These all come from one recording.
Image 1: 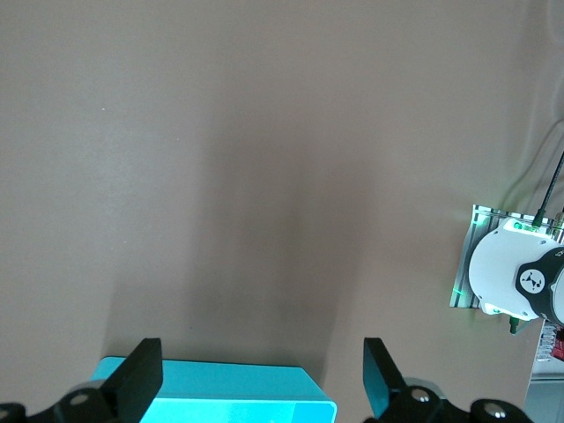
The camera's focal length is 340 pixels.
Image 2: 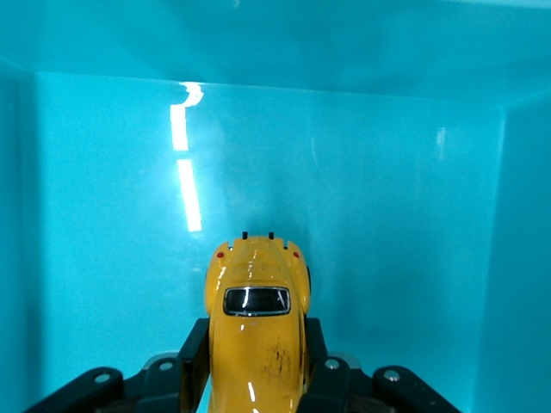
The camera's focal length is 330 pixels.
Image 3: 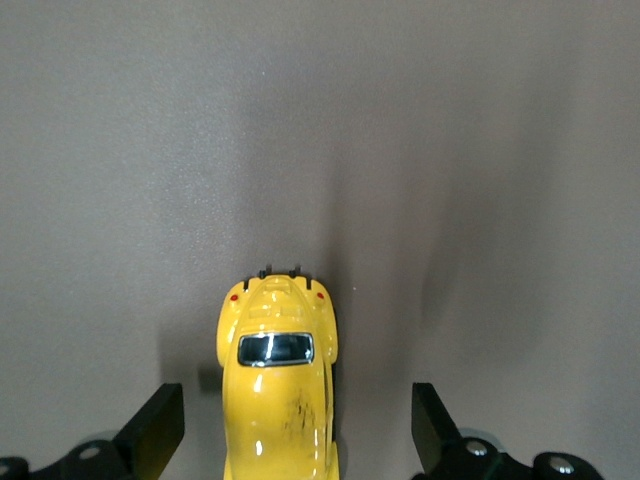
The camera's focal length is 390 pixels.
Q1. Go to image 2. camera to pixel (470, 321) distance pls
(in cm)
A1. It's roughly 23.1 centimetres from the lens.

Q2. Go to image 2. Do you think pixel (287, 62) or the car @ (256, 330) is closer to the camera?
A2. That would be the car @ (256, 330).

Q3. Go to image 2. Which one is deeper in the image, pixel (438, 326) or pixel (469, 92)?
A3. Pixel (438, 326) is more distant.

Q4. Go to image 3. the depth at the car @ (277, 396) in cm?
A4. Depth: 12.8 centimetres.

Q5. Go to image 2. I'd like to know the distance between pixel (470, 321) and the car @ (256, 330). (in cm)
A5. My estimate is 17.8 centimetres.

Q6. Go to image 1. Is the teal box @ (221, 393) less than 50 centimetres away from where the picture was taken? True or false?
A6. true

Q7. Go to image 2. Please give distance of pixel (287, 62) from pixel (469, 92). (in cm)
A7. 11.5 centimetres

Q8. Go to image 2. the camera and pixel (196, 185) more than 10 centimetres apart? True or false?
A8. true

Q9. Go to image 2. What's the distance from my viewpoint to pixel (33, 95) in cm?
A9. It's roughly 19.1 centimetres from the lens.

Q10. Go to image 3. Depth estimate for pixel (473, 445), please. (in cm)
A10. Roughly 10.4 centimetres from the viewpoint.

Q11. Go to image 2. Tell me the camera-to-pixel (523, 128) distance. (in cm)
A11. Its depth is about 20.9 centimetres.

